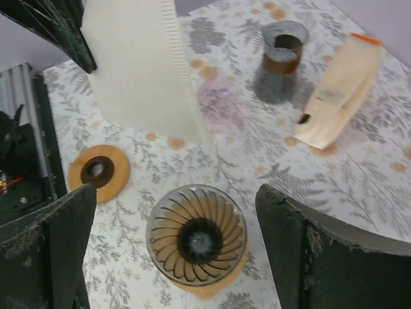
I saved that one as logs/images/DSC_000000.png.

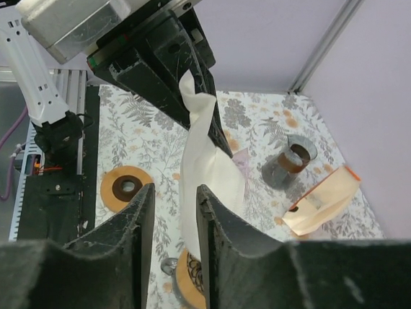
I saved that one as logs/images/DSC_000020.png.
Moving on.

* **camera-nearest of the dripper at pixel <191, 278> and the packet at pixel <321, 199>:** The dripper
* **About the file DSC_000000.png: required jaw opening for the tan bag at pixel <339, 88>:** 70 mm
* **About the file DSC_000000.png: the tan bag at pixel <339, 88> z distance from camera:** 438 mm
